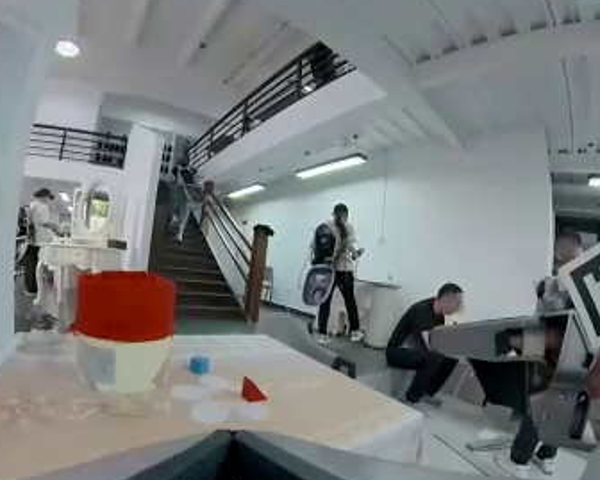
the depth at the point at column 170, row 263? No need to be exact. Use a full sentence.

Seen from the camera, the point at column 170, row 263 lies at a depth of 3.7 m.

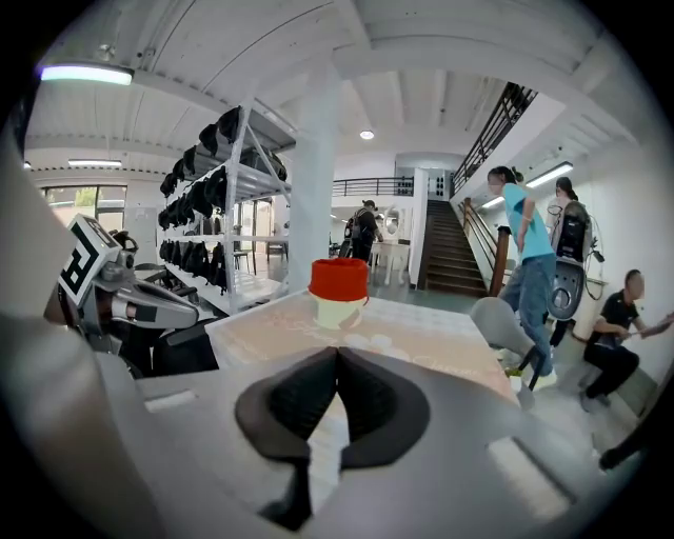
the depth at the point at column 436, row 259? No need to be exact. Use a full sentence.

Seen from the camera, the point at column 436, row 259 lies at a depth of 3.1 m.

